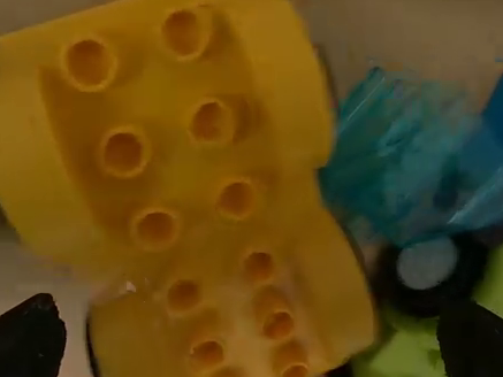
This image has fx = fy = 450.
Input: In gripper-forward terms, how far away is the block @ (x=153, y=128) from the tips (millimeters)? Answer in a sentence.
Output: Moving straight along its axis, the tool tip reaches the level of the block @ (x=153, y=128) after 6 millimeters.
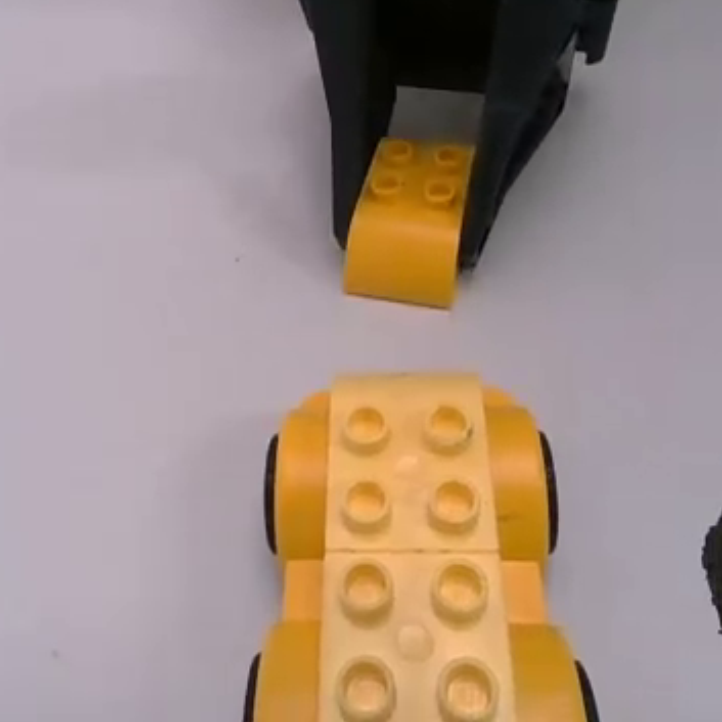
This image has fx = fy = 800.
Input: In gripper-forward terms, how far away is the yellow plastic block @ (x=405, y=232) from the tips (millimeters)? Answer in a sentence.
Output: Moving straight along its axis, the tool tip reaches the level of the yellow plastic block @ (x=405, y=232) after 136 millimeters.
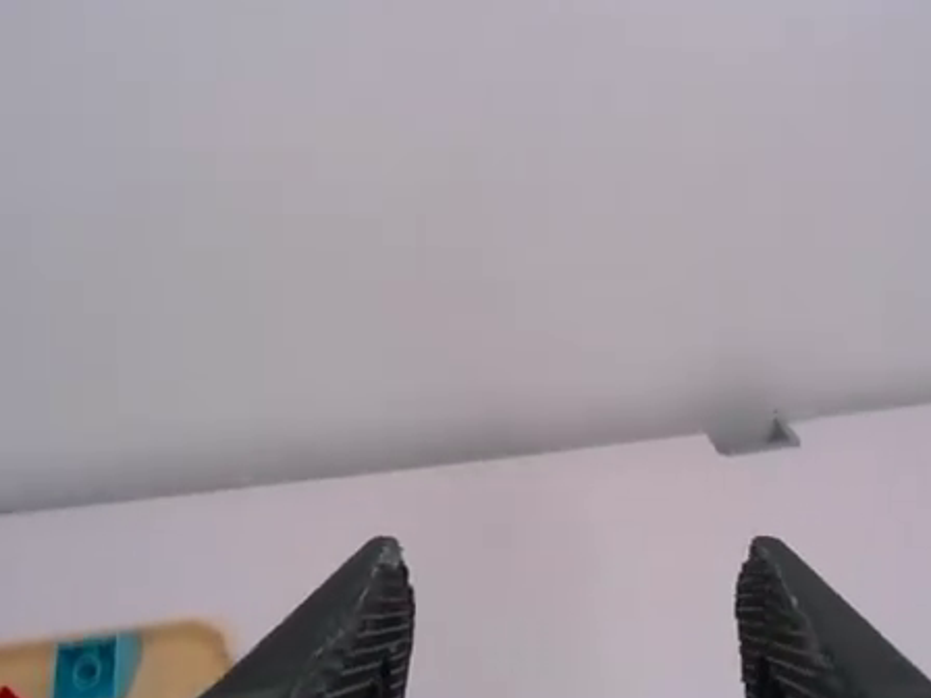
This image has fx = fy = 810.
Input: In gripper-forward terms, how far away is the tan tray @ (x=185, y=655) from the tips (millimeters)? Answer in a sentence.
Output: Moving straight along its axis, the tool tip reaches the level of the tan tray @ (x=185, y=655) after 240 millimeters.
